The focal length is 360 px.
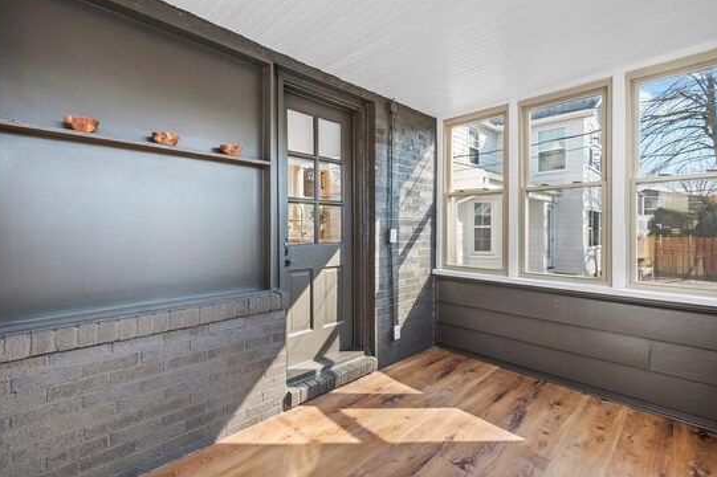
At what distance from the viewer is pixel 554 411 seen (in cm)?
259

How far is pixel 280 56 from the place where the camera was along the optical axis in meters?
2.57

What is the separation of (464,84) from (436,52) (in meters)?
0.63

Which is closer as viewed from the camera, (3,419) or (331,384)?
(3,419)

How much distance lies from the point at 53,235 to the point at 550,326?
3438 mm

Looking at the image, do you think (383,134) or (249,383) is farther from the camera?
(383,134)

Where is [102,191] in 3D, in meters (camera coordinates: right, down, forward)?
(-1.31, -0.24, 1.90)

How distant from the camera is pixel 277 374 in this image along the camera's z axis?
2.55 m

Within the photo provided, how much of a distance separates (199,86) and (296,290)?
5.22ft

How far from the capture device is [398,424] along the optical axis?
244 cm

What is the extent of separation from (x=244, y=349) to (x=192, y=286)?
0.52 m

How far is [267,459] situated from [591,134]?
10.8 ft

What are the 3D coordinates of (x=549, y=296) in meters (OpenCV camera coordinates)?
(1.63, 0.49, 3.07)

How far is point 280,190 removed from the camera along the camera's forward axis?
2.58 metres

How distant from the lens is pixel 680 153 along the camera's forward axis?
245cm

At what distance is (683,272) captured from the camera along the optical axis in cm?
247

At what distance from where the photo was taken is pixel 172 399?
2074mm

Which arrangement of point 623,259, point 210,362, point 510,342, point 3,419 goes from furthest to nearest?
point 510,342, point 623,259, point 210,362, point 3,419

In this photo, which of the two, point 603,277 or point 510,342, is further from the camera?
point 510,342

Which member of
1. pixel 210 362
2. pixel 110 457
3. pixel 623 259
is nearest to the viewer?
pixel 110 457

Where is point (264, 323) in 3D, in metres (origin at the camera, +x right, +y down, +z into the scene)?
(-0.63, 0.57, 2.46)

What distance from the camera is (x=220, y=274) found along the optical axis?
2374mm

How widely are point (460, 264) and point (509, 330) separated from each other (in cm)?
83
